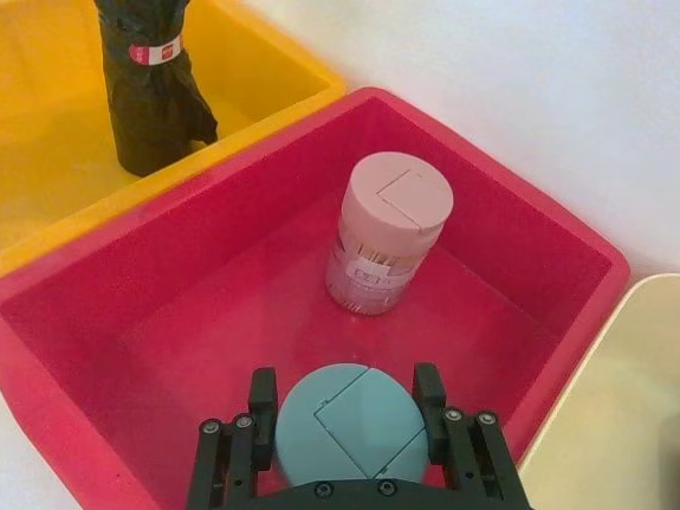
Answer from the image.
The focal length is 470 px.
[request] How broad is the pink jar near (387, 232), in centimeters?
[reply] 4.4 cm
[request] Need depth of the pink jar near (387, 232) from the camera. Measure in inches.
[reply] 8.1 in
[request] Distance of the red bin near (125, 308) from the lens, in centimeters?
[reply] 22.1 cm
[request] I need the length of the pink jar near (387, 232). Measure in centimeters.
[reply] 8.8 cm
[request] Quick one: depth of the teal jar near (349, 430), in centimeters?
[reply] 13.0 cm
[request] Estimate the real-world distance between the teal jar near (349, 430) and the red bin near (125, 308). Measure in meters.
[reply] 0.139 m
